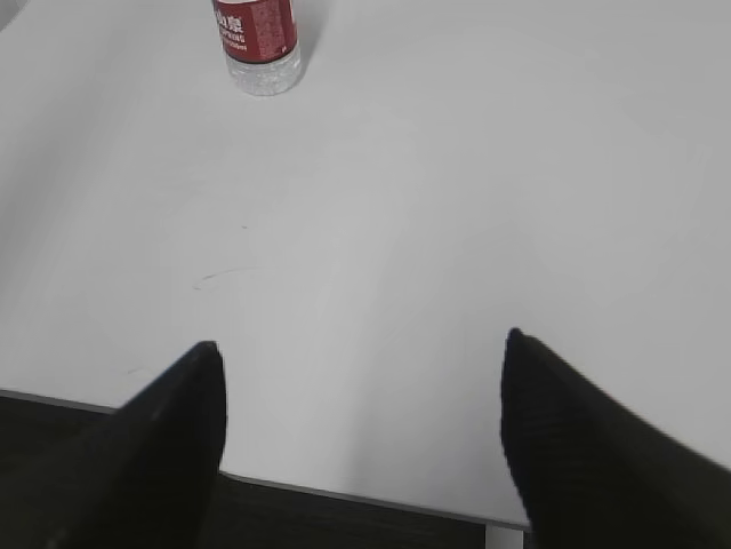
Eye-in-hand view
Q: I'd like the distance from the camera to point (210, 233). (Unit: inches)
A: Approx. 15.7 inches
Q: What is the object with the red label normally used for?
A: Holding drinking water
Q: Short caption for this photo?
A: Gripper facing a nearly empty white table
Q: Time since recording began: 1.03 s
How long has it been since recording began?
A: It has been 1.03 s since recording began.
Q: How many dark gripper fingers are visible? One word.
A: Two
